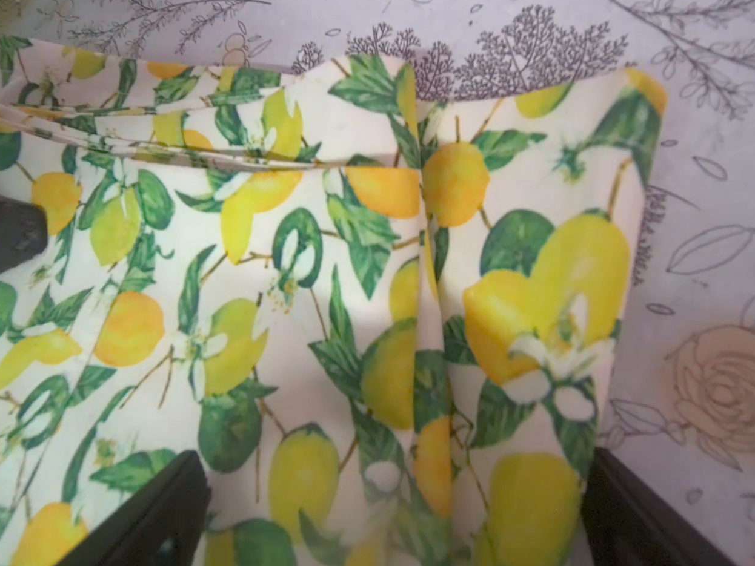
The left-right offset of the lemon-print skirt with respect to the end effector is 2.0 centimeters to the left.
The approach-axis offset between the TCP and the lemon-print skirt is 3.2 centimeters.
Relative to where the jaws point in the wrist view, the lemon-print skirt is 2.7 centimeters up.
